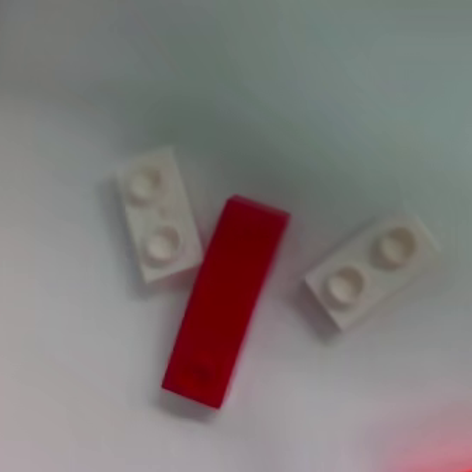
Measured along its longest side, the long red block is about 1.9 inches.
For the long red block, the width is 0.6 inches.
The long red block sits 8.0 inches from the camera.
